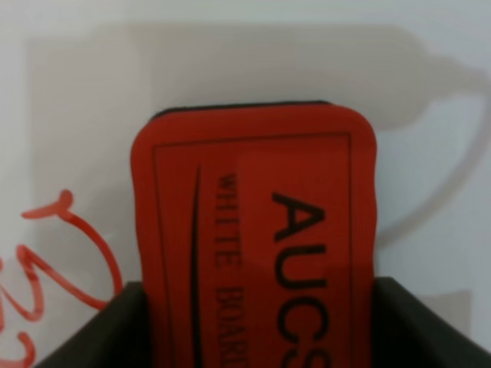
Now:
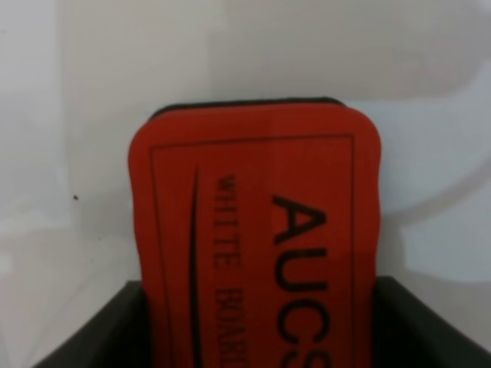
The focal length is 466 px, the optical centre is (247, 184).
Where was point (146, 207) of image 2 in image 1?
moved
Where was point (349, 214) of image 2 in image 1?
moved
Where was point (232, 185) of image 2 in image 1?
moved
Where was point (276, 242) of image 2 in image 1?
moved
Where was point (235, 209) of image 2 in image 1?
moved
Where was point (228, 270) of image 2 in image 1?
moved
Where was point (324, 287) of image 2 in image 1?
moved
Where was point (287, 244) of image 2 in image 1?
moved
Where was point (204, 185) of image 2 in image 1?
moved
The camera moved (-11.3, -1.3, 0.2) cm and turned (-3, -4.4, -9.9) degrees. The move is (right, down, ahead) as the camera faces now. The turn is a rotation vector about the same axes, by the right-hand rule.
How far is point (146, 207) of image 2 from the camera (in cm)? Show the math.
In image 1: it moved, so can't triangulate
Depth by eye ≈ 10.4 cm
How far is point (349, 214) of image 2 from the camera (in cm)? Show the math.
In image 1: it moved, so can't triangulate
Depth by eye ≈ 10.6 cm
